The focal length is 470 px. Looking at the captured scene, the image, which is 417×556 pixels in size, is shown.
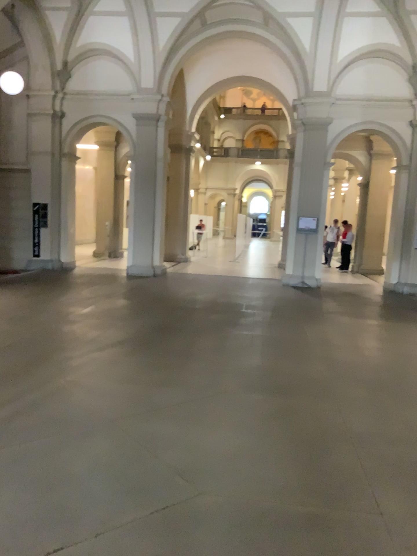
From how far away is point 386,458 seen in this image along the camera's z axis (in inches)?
127

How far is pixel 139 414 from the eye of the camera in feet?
12.2

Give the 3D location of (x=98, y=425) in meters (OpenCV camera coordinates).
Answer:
(-0.82, 1.15, 3.50)

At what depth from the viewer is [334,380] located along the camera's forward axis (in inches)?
189

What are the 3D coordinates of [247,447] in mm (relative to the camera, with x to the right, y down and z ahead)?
(282, 1239, 3295)

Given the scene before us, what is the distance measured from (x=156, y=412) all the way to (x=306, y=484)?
1.39 m

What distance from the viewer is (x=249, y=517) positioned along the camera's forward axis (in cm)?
253

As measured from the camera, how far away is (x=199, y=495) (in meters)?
2.70

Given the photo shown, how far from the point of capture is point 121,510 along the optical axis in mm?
2525

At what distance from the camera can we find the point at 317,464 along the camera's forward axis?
3102 millimetres

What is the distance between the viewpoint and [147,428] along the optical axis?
11.5ft

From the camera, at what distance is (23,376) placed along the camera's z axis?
14.5ft

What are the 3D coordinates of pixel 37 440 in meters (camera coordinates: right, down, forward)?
(-1.18, 1.17, 3.22)

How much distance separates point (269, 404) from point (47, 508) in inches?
83.4
